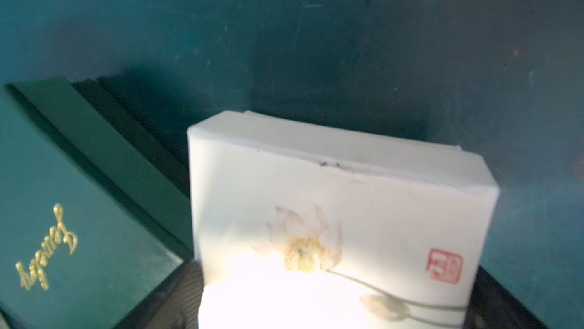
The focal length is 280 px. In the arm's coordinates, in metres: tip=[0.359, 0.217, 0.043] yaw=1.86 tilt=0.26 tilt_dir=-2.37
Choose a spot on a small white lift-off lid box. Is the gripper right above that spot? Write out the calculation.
Small white lift-off lid box: pixel (335, 229)
Where the gripper would land: (321, 283)
Error right in the picture ≈ 0.005 m
Error up in the picture ≈ 0.025 m
Picture right, in the arm's axes = (cos(yaw), sin(yaw)) = (cos(1.86), sin(1.86)) = (-0.285, 0.958)
Picture up, in the arm's axes = (-sin(yaw), cos(yaw)) = (-0.958, -0.285)
Move = error right × picture right + error up × picture up = 0.005 × (-0.285, 0.958) + 0.025 × (-0.958, -0.285) = (-0.025, -0.002) m
Goal = tip + move = (0.359, 0.217) + (-0.025, -0.002) = (0.334, 0.215) m
Distance to move = √((-0.025)² + (-0.002)²) = 0.025 m
Lined up (within 0.02 m)? 0.025 ≥ 0.02, so no
